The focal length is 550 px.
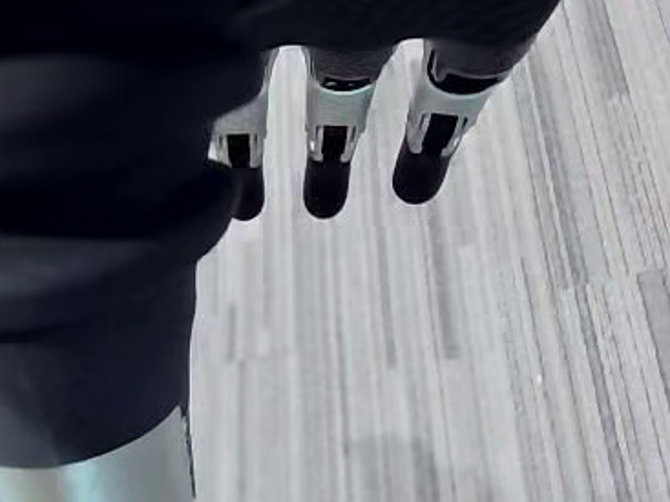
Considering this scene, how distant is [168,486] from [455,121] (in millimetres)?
101

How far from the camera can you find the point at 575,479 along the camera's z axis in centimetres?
55.8

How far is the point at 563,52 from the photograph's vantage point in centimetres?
77.2

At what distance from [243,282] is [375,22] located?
2.637 feet

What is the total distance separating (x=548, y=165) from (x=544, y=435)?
1.025ft

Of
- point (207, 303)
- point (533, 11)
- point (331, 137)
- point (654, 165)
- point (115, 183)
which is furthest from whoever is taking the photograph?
point (207, 303)

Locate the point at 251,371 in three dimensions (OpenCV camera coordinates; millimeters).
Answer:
(-120, 171, 779)

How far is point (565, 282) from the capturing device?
64.8cm

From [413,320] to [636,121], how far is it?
31.7cm

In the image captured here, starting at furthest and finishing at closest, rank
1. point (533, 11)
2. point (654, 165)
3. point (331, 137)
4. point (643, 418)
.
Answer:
point (654, 165)
point (643, 418)
point (331, 137)
point (533, 11)

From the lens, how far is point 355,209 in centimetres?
81.0

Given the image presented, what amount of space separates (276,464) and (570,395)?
1.153 feet

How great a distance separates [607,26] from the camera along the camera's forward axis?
762mm

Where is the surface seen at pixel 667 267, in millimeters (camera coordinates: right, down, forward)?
(325, 21, 619)

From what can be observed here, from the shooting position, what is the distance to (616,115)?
2.324 feet

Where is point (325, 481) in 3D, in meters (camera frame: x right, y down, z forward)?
(-0.009, 0.279, 0.656)

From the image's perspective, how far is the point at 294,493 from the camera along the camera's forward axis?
666mm

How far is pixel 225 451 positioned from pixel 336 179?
0.66 metres

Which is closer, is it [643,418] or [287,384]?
[643,418]

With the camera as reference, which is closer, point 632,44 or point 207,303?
point 632,44

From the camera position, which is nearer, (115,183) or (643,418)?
(115,183)

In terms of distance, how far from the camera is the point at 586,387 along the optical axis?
1.942ft

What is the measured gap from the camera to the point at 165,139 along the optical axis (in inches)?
1.92
